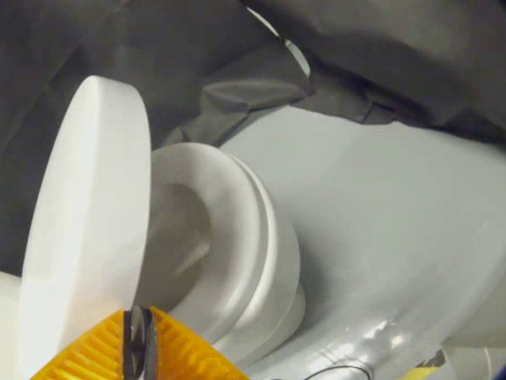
Which is at less depth: the surface at (325, 268) or the surface at (210, 76)? Reply in plain English. In the comparison between the surface at (325, 268) and the surface at (210, 76), the closer to the camera is the surface at (325, 268).
Checking: how far is the surface at (20, 182) from my camera right now in centimeters? A rough figure will do. Reply in plain English. The camera depth at the surface at (20, 182) is 73 centimeters.
what's the real distance the surface at (20, 182) to the surface at (325, 268)
Answer in centimeters. A rough figure will do. Reply in plain English. The real-world distance between the surface at (20, 182) and the surface at (325, 268) is approximately 92 centimeters.
Checking: how far is the surface at (381, 158) from my camera right now in centimeters? A rough figure will do. Reply in plain English. The estimated depth of the surface at (381, 158) from the camera is 62 centimeters.
For this image, determine the depth of the surface at (287, 366). Answer in centimeters. A rough figure will do. Reply in plain English. The distance between the lens and the surface at (287, 366) is 45 centimeters.
